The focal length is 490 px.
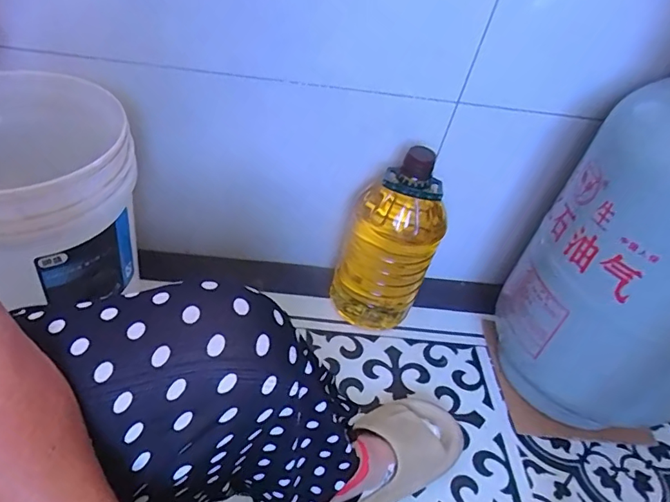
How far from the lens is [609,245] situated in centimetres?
61.3

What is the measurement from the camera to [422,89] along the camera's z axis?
0.742 m

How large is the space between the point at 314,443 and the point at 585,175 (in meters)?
0.478

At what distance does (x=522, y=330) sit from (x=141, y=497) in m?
0.602

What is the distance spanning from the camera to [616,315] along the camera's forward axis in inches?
25.18

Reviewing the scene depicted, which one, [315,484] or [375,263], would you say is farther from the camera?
[375,263]

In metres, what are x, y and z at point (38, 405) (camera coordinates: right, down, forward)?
(-0.185, 0.096, 0.286)

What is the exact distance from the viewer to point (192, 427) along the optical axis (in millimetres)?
349

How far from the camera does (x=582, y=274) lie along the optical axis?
652 millimetres

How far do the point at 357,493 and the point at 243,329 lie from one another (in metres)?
0.398

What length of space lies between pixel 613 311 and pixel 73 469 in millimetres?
614

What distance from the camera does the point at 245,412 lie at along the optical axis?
36.1 centimetres

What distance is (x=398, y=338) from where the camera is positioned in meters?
0.913

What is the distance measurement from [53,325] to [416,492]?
57.6 cm

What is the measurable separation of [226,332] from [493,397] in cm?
63.6

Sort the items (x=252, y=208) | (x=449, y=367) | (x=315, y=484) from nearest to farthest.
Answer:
(x=315, y=484)
(x=449, y=367)
(x=252, y=208)

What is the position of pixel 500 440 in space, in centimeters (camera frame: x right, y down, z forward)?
(25.6, 29.7, 79.9)

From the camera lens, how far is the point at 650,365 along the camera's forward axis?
2.160ft

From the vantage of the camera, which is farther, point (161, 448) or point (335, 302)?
point (335, 302)

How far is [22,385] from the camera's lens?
283 mm

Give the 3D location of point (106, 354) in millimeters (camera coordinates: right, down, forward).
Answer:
(-163, 74, 334)

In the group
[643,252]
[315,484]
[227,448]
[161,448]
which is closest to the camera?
[161,448]

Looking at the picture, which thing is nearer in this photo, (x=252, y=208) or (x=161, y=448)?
(x=161, y=448)
